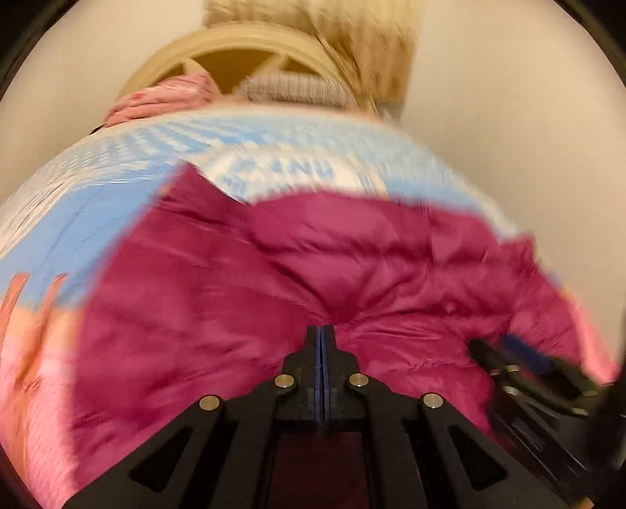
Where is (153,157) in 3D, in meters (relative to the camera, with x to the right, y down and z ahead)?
(-0.323, -0.224, 0.364)

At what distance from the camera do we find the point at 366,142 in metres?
0.593

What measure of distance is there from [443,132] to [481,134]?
0.423 m

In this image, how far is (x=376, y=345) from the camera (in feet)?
0.433

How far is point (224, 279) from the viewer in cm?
14.2

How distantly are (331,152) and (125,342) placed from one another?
0.501m

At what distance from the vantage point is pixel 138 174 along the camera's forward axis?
30.7 centimetres

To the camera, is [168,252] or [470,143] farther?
[470,143]

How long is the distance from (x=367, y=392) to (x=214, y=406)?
49 mm

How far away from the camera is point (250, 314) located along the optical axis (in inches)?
5.00

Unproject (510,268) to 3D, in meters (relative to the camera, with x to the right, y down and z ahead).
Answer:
(0.193, -0.002, 0.182)

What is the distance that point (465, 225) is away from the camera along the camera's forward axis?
0.189m

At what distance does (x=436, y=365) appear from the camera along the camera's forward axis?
0.399 ft

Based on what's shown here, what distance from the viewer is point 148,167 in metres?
0.329

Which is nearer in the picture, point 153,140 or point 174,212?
point 174,212

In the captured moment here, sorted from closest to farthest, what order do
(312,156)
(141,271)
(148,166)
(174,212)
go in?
(141,271) → (174,212) → (148,166) → (312,156)

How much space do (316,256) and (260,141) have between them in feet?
1.407

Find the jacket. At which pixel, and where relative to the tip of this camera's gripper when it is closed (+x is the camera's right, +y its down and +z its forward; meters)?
(234, 274), offset (-0.051, -0.032, 0.017)
